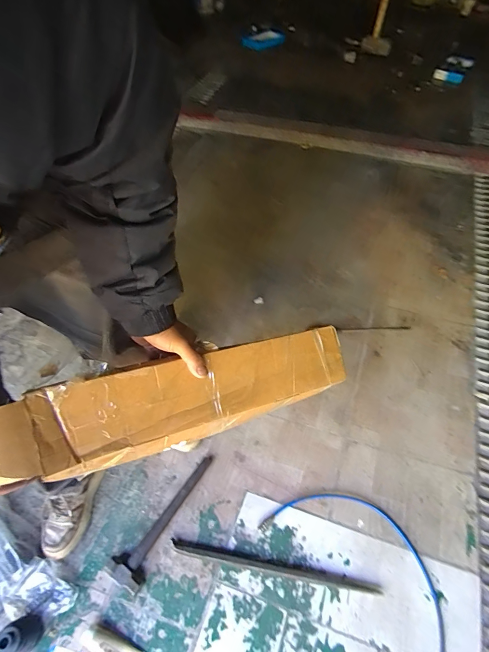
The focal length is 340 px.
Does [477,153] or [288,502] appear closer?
[288,502]

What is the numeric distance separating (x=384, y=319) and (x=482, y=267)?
64.2cm

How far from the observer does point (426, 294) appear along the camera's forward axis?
1452 millimetres

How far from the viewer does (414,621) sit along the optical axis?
0.773 m

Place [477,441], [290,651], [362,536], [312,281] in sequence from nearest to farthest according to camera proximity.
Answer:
[290,651] → [362,536] → [477,441] → [312,281]

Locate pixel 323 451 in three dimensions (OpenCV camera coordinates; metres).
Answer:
(0.255, 0.407, 1.049)

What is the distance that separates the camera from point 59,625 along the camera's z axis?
77.7cm

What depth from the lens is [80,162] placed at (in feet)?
0.926

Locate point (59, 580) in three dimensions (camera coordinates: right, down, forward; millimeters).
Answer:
(-470, 650, 823)

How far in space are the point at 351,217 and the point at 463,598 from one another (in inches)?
65.51

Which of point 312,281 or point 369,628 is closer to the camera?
point 369,628

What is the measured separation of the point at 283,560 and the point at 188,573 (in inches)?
10.07

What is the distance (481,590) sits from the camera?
2.679ft

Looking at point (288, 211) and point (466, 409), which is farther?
point (288, 211)

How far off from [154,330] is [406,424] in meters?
0.939

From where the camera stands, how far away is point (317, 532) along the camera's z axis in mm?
910

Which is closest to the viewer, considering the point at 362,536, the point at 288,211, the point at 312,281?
the point at 362,536

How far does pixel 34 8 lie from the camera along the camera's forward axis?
0.536ft

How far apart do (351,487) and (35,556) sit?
873mm

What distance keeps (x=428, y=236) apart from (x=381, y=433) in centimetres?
114.9

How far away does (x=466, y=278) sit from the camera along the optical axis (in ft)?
5.028

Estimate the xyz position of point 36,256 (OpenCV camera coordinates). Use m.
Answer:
(-0.292, -0.095, 0.508)

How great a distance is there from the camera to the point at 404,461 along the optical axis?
100.8 centimetres
